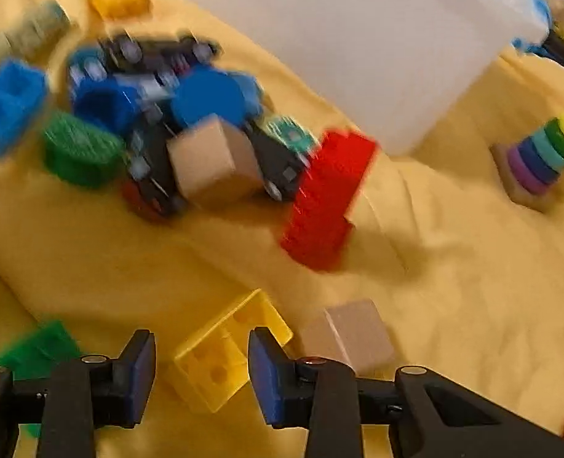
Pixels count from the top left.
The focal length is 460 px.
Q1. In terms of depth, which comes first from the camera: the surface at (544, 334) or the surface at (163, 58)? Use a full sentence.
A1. Looking at the surface at (544, 334) and the surface at (163, 58), what sits nearer the lens is the surface at (163, 58).

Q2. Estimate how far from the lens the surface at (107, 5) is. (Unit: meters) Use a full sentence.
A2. The surface at (107, 5) sits 0.239 meters from the camera.

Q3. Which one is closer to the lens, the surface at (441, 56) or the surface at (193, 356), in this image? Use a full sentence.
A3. The surface at (441, 56) and the surface at (193, 356) differ in depth, and the closer of them is the surface at (193, 356).

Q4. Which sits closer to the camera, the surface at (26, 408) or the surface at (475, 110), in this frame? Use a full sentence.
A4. The surface at (26, 408) and the surface at (475, 110) differ in depth, and the closer of them is the surface at (26, 408).

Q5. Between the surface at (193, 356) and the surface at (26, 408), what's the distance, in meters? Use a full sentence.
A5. Measured in 3D, the distance from the surface at (193, 356) to the surface at (26, 408) is 0.071 meters.

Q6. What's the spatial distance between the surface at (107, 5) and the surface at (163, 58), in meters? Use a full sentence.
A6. The straight-line distance between the surface at (107, 5) and the surface at (163, 58) is 0.081 meters.

